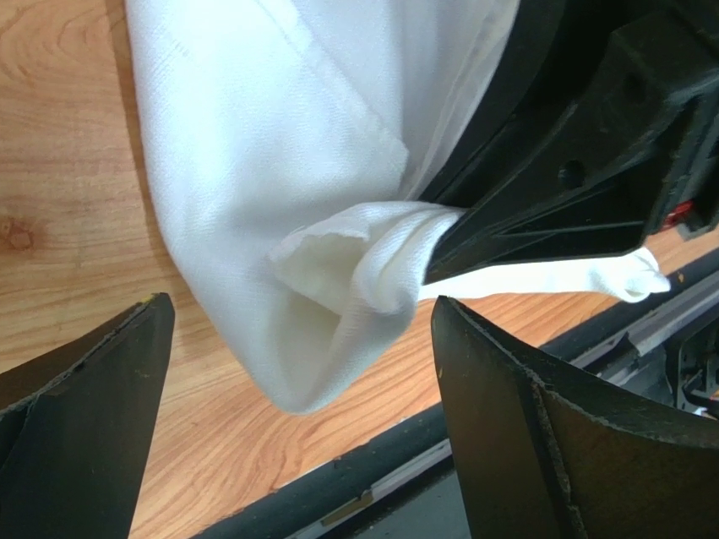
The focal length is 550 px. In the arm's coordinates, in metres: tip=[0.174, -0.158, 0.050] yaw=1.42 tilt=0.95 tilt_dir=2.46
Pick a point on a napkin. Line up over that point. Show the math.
Napkin: pixel (264, 121)
Going straight down, the gripper lands at: (254, 294)
Offset right in the picture ~ 0.013 m
Offset up in the picture ~ 0.056 m
Picture right, in the arm's axes = (cos(yaw), sin(yaw)) = (cos(1.42), sin(1.42)) = (0.150, 0.989)
Picture up, in the arm's axes = (-sin(yaw), cos(yaw)) = (-0.989, 0.150)
Move = offset right * picture right + offset up * picture up = 0.013 * (0.150, 0.989) + 0.056 * (-0.989, 0.150) = (-0.053, 0.021) m
New position = tip + move = (0.174, -0.158) + (-0.053, 0.021) = (0.121, -0.137) m
Distance to move = sqrt((-0.053)**2 + 0.021**2) = 0.057 m
Lined up before moving (within 0.02 m)? 0.057 >= 0.02, so no
